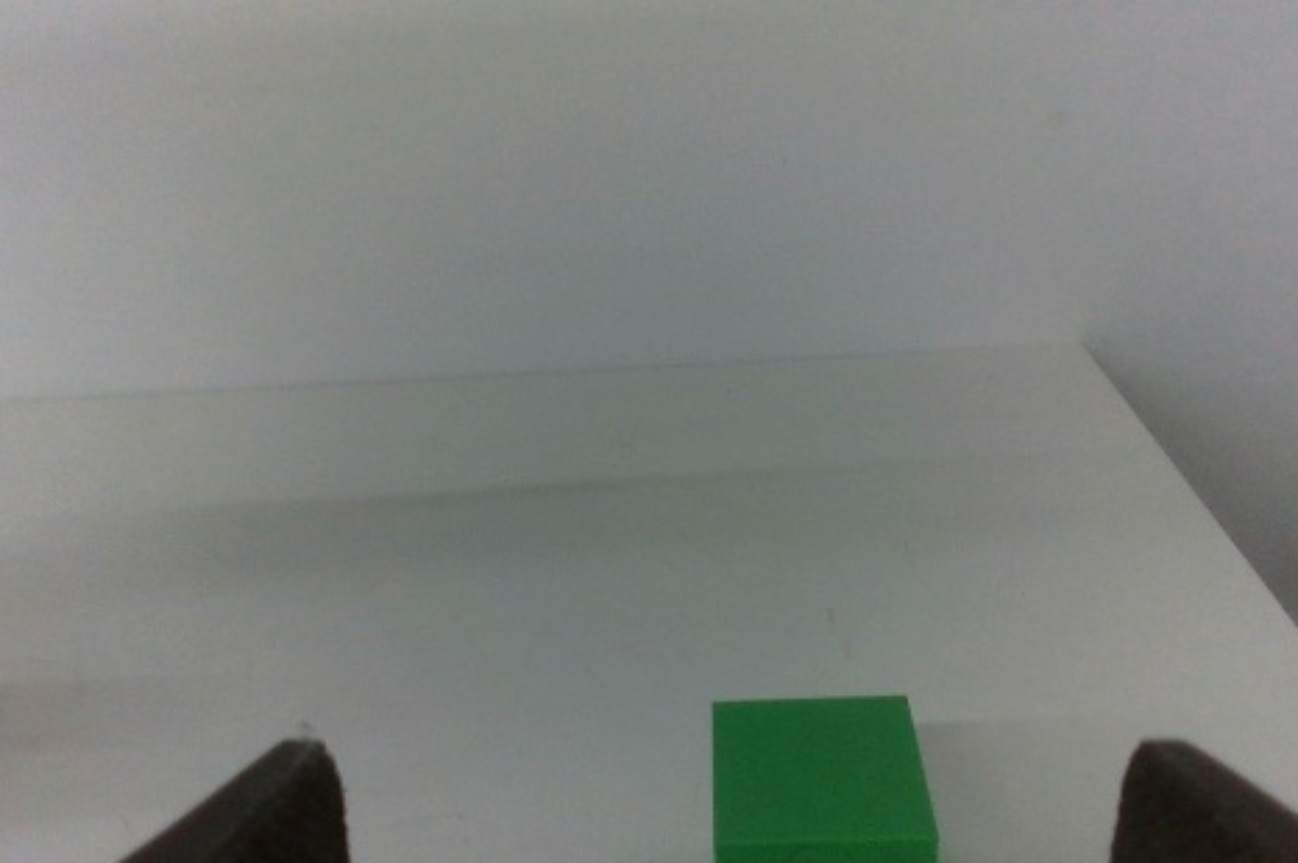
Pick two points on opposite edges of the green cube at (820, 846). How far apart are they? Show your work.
Real size ≈ 5.0 cm
Edge pixels: (713, 849), (936, 843)
Apparent size = √((936 - 713)² + (849 - 843)²) = 223 px
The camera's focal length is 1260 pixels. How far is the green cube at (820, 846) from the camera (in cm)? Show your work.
Depth = focal length × real size / apparent size = 1260 × 5.0 / 223 = 28.3 cm
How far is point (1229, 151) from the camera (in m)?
0.605
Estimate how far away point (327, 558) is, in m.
0.504
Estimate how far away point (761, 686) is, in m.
0.427
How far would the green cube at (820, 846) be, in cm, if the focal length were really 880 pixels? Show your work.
Depth = focal length × real size / apparent size = 880 × 5.0 / 223 = 19.7 cm
